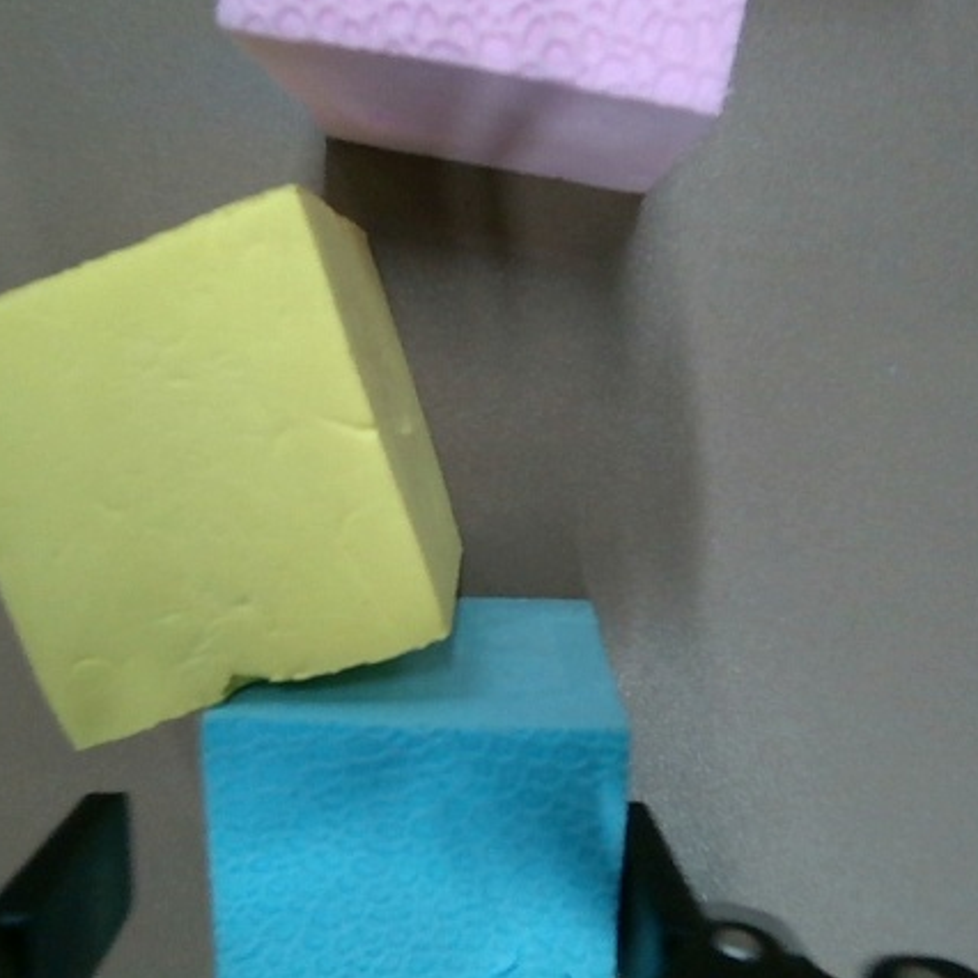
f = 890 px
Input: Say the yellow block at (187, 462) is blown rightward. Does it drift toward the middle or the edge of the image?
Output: The middle.
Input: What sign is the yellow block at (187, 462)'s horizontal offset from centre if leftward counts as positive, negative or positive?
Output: Positive.
